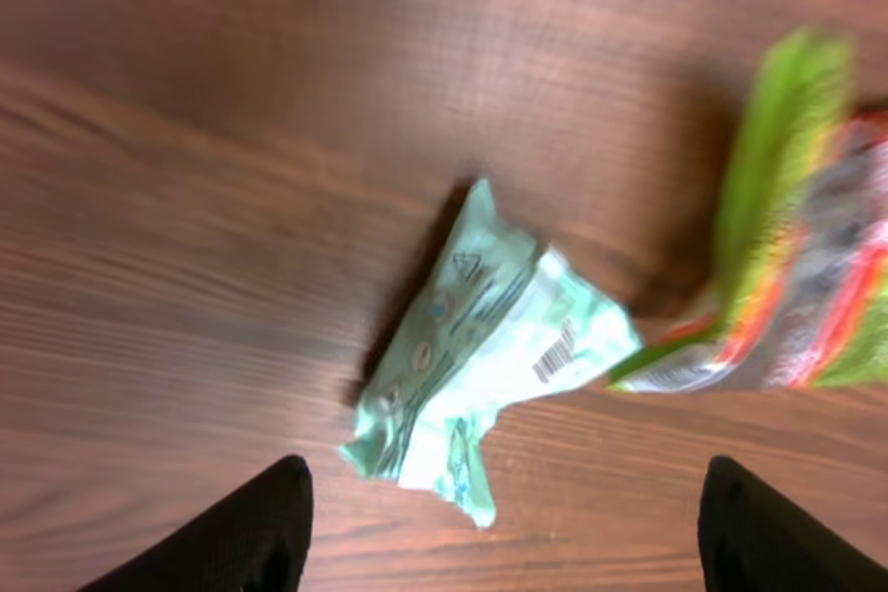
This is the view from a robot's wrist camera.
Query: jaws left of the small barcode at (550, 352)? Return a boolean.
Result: True
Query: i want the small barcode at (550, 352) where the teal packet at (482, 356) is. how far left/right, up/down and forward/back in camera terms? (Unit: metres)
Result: Left: 0.023m / down: 0.000m / back: 0.010m
